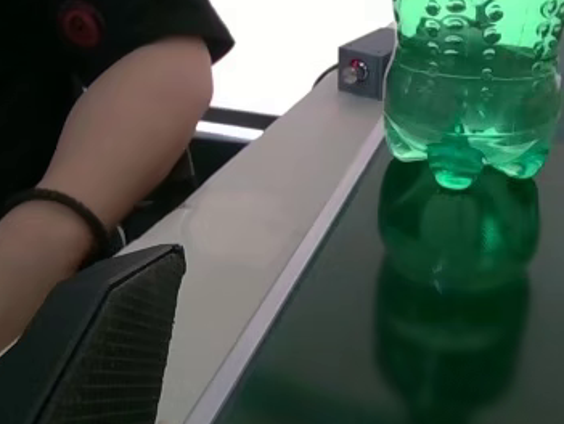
Using depth, how far is pixel [298, 105] from pixel [102, 18]?
(A) 18.5 cm
(B) 39.8 cm
(A)
Is pixel [90, 93] more distant from the camera than 38 cm?
(A) Yes
(B) No
(A)
Please tell me whether pixel [102, 18] or pixel [380, 228] is farther from the camera.
(A) pixel [102, 18]
(B) pixel [380, 228]
(A)
In this picture, how far from the camera is pixel [373, 146]?
(A) 24.2 cm
(B) 16.2 cm
(C) 36.2 cm
(D) 54.1 cm
(A)
Ranking pixel [294, 357] and pixel [145, 405] by distance from the camera, which comes out farther?
(A) pixel [145, 405]
(B) pixel [294, 357]
(B)
does pixel [298, 105] exceed 110 cm in distance from the camera
(A) No
(B) Yes
(A)
How far does pixel [145, 405] sit from pixel [294, 357]?
(A) 2.0 cm
(B) 12.0 cm
(C) 3.7 cm
(D) 6.6 cm
(D)
